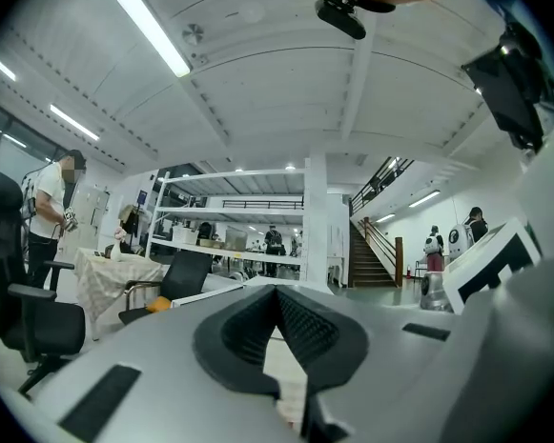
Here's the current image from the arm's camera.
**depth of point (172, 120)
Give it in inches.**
About 67.4 inches.

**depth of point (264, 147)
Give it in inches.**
About 82.6 inches.

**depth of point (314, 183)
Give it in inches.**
About 68.1 inches.

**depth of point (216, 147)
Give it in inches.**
About 90.7 inches.

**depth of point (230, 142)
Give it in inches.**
About 87.2 inches.

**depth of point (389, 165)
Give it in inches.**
About 141.4 inches.

